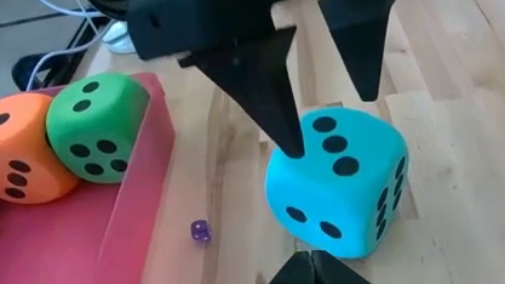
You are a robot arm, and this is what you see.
* **gripper-closest of the big dice at column 333, row 188 and the tray at column 12, row 277:** The big dice
* **the bright green die at column 98, row 106 horizontal side vs hand:** Left
* **gripper advance to level with the bright green die at column 98, row 106:** 25 centimetres
* **end effector tip to the orange die at column 10, row 162 distance:** 34 centimetres
* **Up or down in image to aim the gripper at the bright green die at column 98, row 106:** Up
